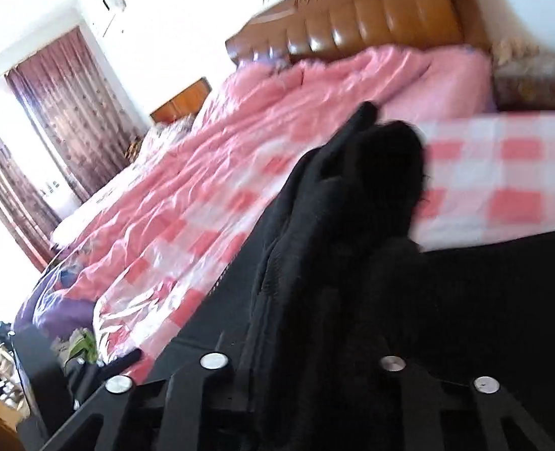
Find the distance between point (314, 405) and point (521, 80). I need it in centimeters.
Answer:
142.8 centimeters
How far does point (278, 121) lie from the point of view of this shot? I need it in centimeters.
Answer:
100.7 centimeters
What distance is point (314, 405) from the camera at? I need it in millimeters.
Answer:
79 millimeters
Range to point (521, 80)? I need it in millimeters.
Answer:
882 millimeters
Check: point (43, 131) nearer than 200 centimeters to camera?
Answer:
no
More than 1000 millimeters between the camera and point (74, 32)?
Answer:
yes
